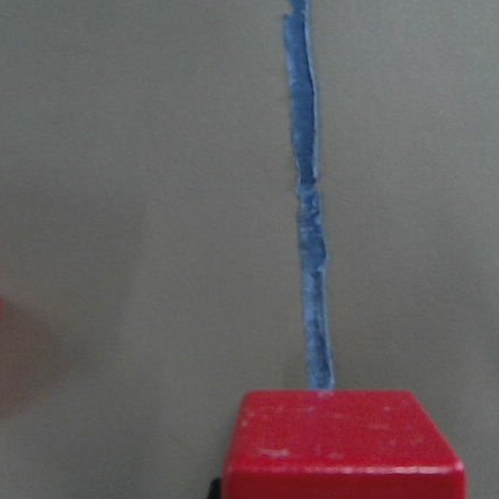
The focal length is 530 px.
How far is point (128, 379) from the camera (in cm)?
17.2
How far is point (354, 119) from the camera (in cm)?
17.4
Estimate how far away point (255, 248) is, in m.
0.173
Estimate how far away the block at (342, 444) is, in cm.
12.0
